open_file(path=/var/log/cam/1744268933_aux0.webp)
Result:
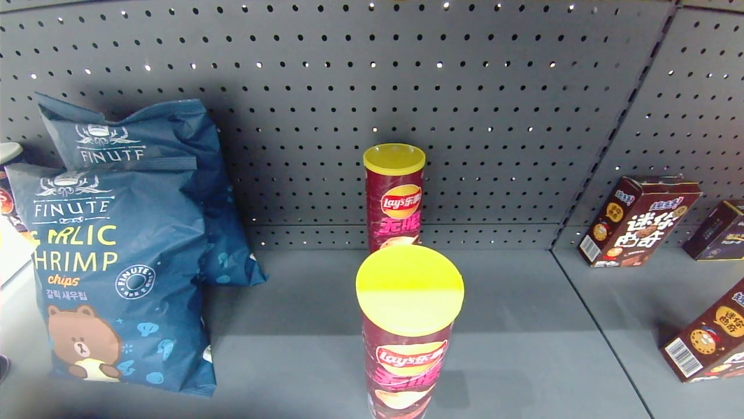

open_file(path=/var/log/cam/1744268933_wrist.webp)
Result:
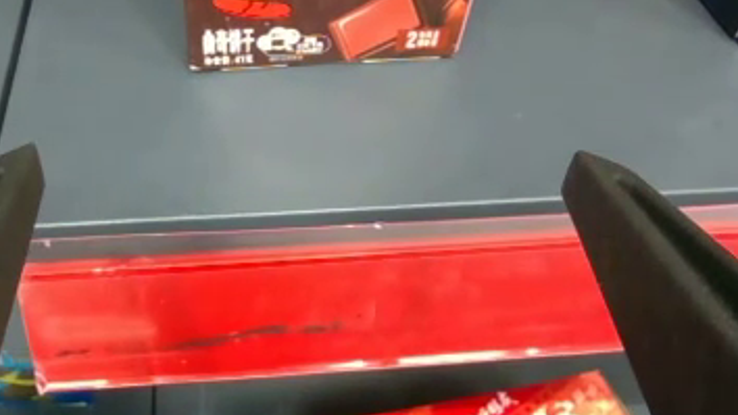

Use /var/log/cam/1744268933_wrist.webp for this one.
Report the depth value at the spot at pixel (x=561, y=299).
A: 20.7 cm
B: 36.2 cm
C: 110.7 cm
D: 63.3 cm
A
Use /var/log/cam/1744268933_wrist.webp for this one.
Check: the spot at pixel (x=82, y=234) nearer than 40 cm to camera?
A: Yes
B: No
A
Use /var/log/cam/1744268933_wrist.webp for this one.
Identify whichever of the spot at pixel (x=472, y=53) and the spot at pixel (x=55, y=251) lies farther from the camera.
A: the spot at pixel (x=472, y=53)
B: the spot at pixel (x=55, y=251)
A
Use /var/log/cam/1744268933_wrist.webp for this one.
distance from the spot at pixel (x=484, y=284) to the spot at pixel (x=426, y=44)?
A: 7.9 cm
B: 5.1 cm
A
